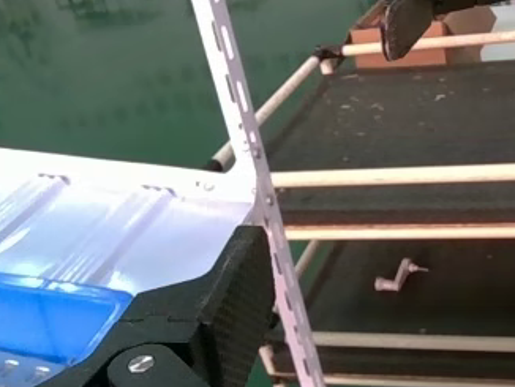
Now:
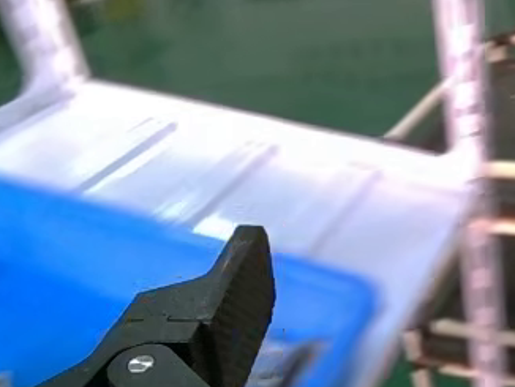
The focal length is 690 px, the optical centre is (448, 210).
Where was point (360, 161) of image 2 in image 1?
[153, 185]
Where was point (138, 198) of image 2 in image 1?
out of view
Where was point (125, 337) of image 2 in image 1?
on the gripper
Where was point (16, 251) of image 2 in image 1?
out of view
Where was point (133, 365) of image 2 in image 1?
on the gripper
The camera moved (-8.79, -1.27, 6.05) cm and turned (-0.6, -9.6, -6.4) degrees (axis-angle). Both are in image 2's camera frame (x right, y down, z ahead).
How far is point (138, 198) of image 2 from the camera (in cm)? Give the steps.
Same point in image 1: out of view, so can't triangulate
Estimated depth ≈ 60.3 cm
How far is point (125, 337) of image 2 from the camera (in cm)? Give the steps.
Same point in image 1: it moves with the camera, so can't triangulate
Estimated depth ≈ 11.4 cm
